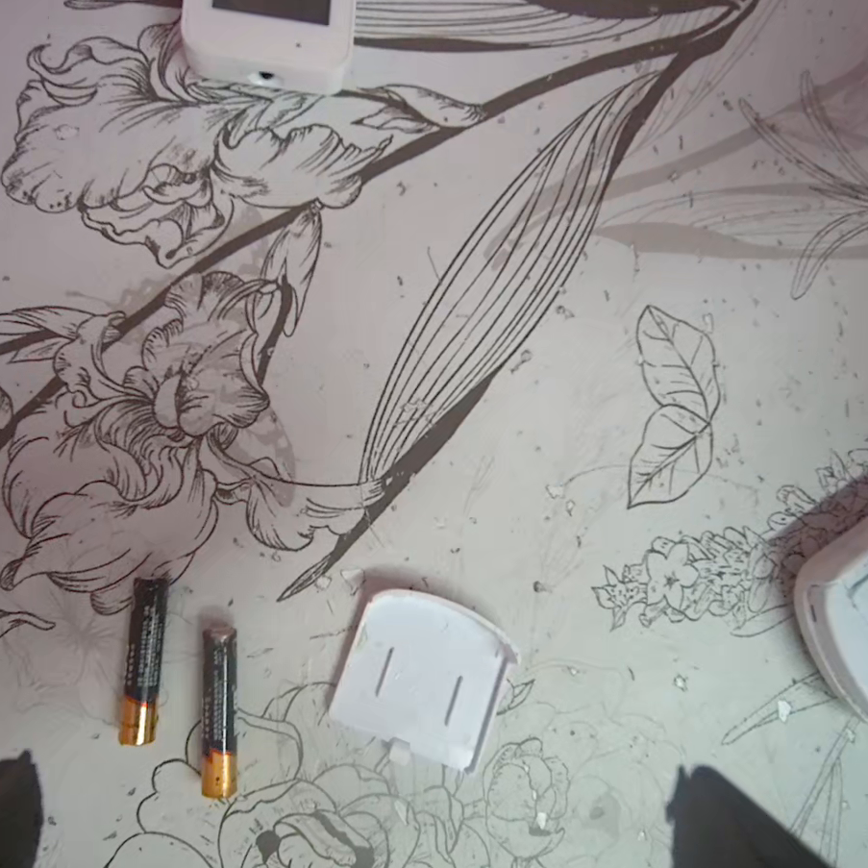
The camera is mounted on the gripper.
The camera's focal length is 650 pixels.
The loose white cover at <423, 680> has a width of 5.1 centimeters.
